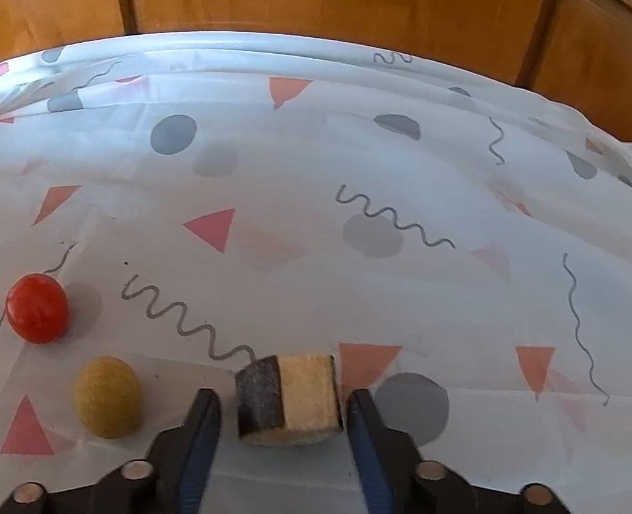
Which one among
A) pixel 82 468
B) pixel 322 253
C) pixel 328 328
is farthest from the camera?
pixel 322 253

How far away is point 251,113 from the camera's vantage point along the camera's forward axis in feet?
0.717

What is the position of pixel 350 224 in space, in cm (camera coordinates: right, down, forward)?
(1.7, -1.6, 18.8)

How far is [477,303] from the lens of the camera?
166mm

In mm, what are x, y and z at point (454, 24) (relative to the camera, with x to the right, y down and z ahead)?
(125, -208, 271)

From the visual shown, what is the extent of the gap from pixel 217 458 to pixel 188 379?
32mm

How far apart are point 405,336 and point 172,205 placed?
130mm

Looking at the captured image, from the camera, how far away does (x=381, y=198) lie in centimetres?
20.3

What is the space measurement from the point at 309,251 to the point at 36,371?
133 mm

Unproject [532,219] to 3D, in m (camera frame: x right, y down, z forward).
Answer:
(0.113, -0.022, 0.171)

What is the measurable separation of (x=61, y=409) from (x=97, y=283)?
2.40 inches

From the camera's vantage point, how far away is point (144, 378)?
0.126 metres

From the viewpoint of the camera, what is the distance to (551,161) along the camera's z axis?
20.7 centimetres

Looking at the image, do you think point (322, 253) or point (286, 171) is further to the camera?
point (286, 171)

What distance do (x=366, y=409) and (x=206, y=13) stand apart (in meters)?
0.348

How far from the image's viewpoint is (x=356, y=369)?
0.454ft

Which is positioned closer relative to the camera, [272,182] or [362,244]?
[362,244]

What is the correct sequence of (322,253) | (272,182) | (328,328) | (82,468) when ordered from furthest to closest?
(272,182)
(322,253)
(328,328)
(82,468)

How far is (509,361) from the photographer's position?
14.7cm

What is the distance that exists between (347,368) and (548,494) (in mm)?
89

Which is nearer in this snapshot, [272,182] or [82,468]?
[82,468]

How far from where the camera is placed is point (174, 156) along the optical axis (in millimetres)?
206

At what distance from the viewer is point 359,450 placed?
9.5 cm
